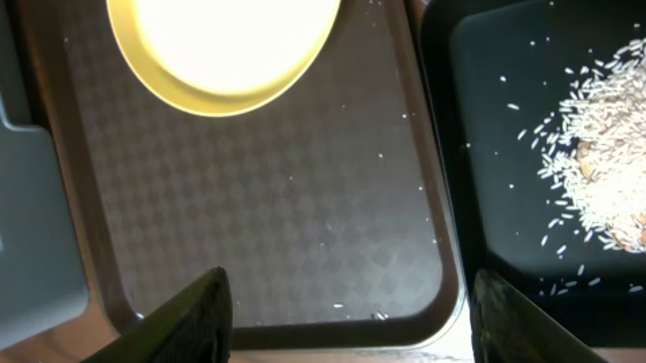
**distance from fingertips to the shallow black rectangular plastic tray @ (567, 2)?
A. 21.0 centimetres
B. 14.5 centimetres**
A

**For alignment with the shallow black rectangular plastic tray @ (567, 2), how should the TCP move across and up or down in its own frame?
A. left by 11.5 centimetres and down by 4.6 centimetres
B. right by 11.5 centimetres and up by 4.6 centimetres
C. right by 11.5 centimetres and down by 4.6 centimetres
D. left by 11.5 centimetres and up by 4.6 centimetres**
B

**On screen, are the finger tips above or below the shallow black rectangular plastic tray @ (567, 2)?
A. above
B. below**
B

